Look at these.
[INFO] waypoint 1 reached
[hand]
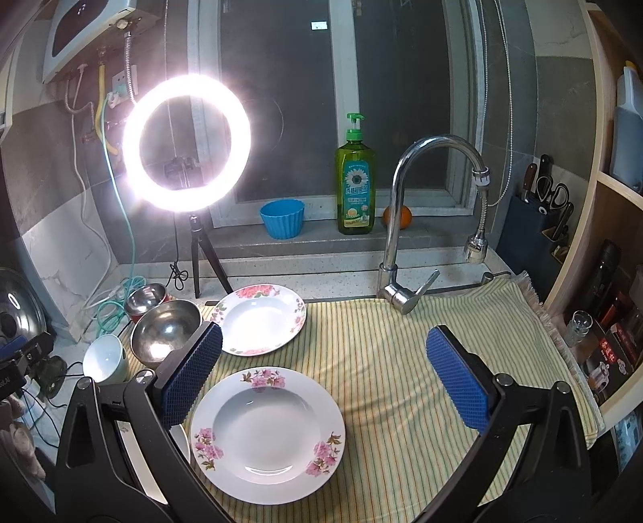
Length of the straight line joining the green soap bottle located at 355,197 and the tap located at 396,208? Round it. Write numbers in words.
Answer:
Seventeen centimetres.
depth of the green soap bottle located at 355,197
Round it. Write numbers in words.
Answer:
Fifty-eight centimetres.
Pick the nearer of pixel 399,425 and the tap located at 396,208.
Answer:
Pixel 399,425.
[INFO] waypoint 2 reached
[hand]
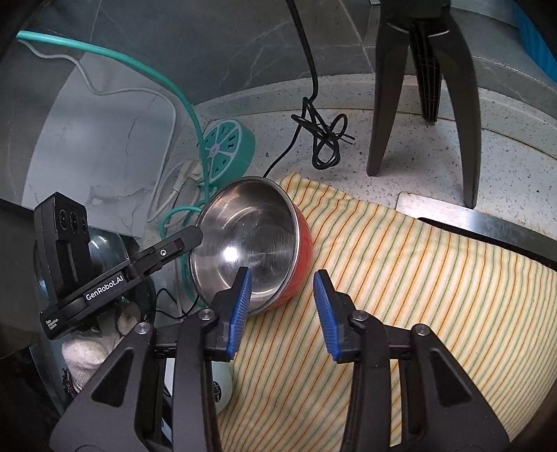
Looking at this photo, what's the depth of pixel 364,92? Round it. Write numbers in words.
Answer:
Eighteen centimetres.
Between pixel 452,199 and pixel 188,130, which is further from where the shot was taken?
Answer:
Pixel 188,130.
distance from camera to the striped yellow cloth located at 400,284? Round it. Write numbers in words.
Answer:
Fourteen centimetres.
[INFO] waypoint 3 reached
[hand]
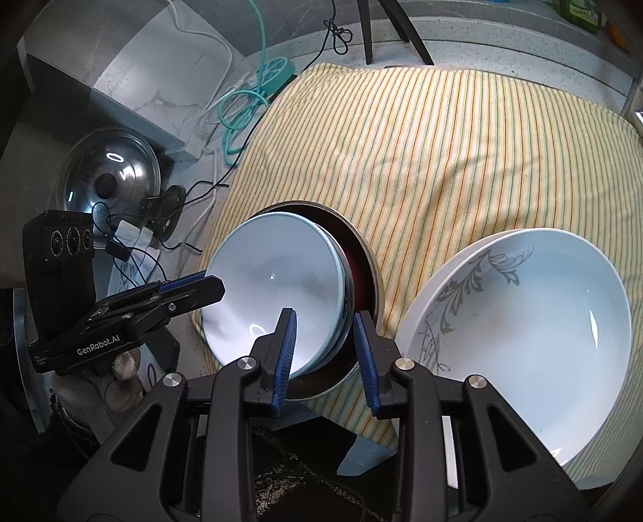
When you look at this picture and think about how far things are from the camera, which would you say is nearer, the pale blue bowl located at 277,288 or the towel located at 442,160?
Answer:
The pale blue bowl.
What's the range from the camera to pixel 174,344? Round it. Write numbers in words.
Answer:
Thirty-eight centimetres.
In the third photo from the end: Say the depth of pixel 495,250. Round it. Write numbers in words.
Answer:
Fifty-six centimetres.
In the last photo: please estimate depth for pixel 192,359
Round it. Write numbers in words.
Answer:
Thirty-five centimetres.
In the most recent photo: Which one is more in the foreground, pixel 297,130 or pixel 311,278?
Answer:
Pixel 311,278.
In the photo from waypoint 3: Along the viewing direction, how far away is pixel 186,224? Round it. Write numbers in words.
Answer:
Forty-three centimetres.
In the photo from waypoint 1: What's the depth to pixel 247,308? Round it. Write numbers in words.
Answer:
Forty-seven centimetres.
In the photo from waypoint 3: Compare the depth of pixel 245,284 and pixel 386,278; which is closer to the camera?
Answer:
Pixel 245,284.
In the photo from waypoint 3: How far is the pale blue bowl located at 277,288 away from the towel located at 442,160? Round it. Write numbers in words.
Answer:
Eighteen centimetres.
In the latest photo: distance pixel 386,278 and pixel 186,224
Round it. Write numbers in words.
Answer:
Forty centimetres.
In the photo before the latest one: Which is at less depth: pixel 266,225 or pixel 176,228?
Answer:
Pixel 266,225.
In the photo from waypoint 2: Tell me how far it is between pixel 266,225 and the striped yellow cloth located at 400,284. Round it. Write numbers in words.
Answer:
Twelve centimetres.
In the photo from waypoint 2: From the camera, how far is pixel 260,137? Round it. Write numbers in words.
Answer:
Twenty-nine centimetres.
